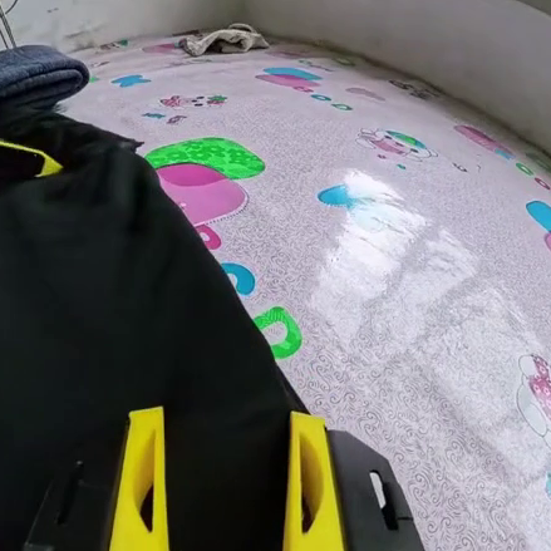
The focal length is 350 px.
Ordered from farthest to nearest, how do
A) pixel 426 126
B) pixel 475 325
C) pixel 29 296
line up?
pixel 426 126
pixel 475 325
pixel 29 296

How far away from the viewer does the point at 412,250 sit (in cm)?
90.8

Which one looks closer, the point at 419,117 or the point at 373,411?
the point at 373,411

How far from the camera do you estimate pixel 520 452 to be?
1.732 ft

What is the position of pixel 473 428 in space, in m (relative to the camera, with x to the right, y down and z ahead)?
(0.370, 0.243, 0.549)

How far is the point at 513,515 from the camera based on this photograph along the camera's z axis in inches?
17.16

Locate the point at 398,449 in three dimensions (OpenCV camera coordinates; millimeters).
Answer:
(206, 261, 500)

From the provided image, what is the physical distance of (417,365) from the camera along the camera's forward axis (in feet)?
2.078

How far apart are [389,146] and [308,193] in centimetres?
62.3

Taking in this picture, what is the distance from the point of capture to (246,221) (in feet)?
2.964

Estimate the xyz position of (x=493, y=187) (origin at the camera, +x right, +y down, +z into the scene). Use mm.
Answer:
(892, -429, 1372)

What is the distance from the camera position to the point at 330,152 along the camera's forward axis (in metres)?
1.293

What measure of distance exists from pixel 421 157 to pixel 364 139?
0.231m

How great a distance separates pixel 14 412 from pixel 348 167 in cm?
116.0

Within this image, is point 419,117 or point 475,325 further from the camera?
point 419,117

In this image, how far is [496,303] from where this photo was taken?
820 millimetres

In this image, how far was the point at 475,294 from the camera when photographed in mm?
827

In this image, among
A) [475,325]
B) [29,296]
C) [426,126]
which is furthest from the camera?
[426,126]

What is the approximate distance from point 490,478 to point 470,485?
0.049 m

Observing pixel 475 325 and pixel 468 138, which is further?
pixel 468 138

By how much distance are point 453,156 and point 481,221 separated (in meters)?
0.559

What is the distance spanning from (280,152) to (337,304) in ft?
2.363

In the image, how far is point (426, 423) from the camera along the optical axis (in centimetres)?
54.4
